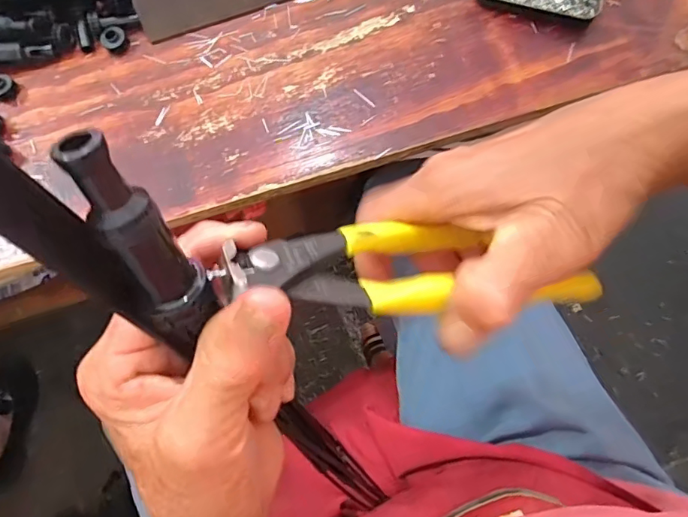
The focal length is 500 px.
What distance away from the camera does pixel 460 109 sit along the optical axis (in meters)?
0.359

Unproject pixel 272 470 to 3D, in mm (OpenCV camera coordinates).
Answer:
(-31, 90, 223)

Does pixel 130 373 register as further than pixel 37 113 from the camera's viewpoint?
No

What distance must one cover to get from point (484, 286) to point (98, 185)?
12.8 centimetres

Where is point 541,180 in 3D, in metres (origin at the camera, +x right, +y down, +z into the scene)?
(0.073, -0.029, 0.185)

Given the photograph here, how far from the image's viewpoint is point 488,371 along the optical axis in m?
0.430

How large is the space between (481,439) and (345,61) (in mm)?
324

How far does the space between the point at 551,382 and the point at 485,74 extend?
0.822ft

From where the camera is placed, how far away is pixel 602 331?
1.041m

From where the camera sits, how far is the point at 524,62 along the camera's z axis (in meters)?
0.369

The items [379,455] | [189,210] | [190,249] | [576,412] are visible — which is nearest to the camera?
[190,249]

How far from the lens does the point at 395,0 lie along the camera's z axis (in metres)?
0.386

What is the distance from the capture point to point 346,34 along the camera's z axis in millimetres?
380

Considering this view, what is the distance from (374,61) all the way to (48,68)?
0.247 meters

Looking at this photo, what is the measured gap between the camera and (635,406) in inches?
40.25

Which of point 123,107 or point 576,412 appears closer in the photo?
point 123,107

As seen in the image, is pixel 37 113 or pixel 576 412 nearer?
pixel 37 113

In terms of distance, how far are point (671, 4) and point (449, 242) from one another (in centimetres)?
30.5

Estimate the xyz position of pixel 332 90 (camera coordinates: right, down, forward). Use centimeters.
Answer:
(-0.9, -12.4, 36.6)

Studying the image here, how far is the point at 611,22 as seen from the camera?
0.371 meters

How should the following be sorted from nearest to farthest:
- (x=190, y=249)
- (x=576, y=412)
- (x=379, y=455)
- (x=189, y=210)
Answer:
1. (x=190, y=249)
2. (x=189, y=210)
3. (x=576, y=412)
4. (x=379, y=455)

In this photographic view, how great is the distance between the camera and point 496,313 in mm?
178

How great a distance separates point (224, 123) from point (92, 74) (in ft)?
0.370
